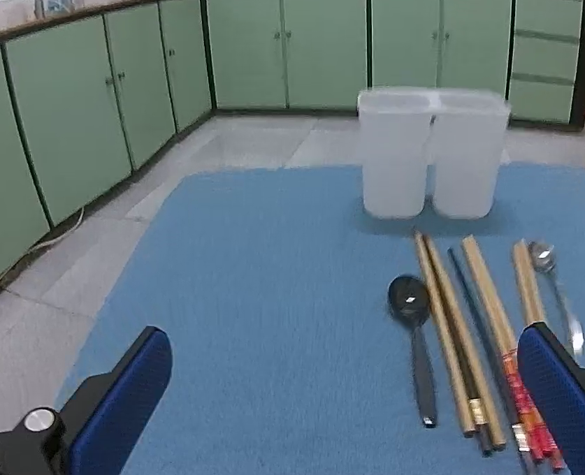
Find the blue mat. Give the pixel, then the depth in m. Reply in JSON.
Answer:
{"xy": [275, 323], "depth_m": 0.329}

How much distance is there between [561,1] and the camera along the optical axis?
5.029 feet

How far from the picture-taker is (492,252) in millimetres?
373

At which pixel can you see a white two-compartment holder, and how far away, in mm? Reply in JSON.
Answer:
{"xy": [467, 158], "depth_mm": 390}

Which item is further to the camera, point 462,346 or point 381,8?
point 381,8

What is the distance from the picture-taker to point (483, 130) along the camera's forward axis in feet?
1.209

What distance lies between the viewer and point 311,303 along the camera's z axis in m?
0.344

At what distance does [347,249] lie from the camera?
0.401 metres

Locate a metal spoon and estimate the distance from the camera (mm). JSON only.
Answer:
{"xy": [555, 288], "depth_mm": 318}

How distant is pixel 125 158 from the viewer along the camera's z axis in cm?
171.1

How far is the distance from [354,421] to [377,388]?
0.030 metres

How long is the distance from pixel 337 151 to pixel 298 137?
0.277 meters

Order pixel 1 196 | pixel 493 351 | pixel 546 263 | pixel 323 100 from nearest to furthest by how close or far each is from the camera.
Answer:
pixel 493 351, pixel 546 263, pixel 1 196, pixel 323 100

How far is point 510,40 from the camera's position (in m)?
1.744

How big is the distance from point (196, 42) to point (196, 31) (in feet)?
0.221

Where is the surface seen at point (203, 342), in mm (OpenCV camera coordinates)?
(-69, 80, 317)

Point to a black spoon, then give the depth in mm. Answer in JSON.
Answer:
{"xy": [415, 344], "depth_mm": 291}

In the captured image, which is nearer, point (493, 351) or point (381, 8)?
point (493, 351)

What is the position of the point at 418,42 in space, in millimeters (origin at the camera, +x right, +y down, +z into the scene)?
(611, -966, 1912)

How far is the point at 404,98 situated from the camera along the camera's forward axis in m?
0.426

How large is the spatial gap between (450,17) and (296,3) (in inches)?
31.05
